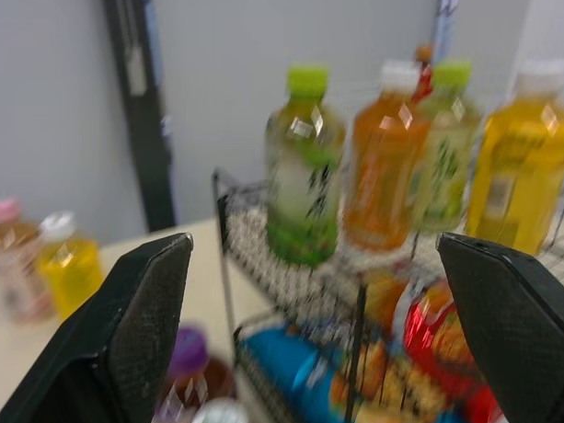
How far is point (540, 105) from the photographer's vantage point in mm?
251

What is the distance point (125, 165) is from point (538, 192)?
0.704m

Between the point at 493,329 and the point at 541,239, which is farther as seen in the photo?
the point at 541,239

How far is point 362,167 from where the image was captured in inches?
11.38

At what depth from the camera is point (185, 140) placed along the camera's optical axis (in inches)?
30.88

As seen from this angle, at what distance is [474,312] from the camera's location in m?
0.083

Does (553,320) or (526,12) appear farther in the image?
(526,12)

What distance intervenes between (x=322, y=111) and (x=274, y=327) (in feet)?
0.679

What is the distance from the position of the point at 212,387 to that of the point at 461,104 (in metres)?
0.289

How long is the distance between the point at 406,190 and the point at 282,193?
10.5 cm

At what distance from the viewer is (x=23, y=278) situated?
1.415 feet

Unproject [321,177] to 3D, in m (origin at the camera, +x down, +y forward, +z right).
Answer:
(-0.025, 0.265, 0.029)

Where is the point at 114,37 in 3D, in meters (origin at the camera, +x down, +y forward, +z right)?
(-0.311, 0.638, -0.298)

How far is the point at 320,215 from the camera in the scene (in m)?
0.283

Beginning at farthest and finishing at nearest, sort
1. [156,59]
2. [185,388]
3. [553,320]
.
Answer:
[156,59]
[185,388]
[553,320]

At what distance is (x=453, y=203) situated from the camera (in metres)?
0.328

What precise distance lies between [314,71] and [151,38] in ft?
1.724

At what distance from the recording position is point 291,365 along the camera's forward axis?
31.0 centimetres

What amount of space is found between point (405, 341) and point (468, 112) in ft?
0.665

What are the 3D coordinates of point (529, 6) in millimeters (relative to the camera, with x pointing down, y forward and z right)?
(-420, 728, 508)

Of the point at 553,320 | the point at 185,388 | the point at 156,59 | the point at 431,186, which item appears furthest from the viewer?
the point at 156,59

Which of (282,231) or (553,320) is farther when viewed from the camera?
(282,231)

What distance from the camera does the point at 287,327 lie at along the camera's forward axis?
0.344m
